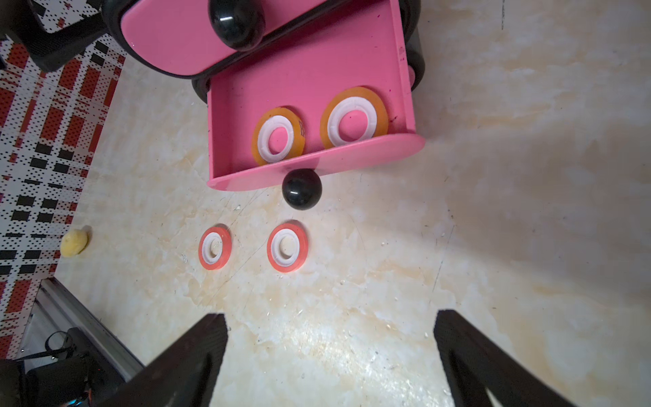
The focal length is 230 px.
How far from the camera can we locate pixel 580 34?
7.49 inches

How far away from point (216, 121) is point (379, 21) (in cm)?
15.8

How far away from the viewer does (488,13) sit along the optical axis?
224 millimetres

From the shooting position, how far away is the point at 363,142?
13.8cm

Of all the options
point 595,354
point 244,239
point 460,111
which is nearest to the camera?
point 595,354

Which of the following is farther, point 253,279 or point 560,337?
point 253,279

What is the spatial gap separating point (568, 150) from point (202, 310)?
0.421 metres

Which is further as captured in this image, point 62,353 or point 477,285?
point 62,353

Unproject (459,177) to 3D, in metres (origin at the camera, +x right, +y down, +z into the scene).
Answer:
(0.122, -0.020, 0.209)

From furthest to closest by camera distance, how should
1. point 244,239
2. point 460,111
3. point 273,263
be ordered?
point 244,239 > point 273,263 > point 460,111

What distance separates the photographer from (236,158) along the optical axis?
8.64 inches

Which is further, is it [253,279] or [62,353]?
[62,353]

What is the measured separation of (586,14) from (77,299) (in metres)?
0.823

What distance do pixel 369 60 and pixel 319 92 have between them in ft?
0.152

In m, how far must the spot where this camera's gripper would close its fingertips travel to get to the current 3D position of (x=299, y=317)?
0.172

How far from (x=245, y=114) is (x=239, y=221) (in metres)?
0.143

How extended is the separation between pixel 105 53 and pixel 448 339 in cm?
83.2

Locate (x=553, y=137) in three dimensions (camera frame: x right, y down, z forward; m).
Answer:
(0.185, -0.048, 0.186)

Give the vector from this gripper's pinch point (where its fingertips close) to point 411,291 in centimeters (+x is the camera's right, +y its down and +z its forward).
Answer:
(7.7, 2.7, 11.3)

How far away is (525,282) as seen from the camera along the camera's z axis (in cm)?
17.7

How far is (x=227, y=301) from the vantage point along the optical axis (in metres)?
0.295

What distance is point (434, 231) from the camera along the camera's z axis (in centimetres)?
21.0

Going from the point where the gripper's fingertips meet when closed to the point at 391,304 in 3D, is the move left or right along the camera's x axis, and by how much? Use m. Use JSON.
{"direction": "right", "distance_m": 0.060}

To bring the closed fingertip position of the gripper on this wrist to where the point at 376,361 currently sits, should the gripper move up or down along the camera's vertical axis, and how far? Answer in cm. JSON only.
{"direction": "down", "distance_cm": 8.8}

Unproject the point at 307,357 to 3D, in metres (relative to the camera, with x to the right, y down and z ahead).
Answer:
(-0.020, 0.152, 0.238)

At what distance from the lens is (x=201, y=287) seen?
0.318 meters

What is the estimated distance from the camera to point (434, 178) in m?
0.218
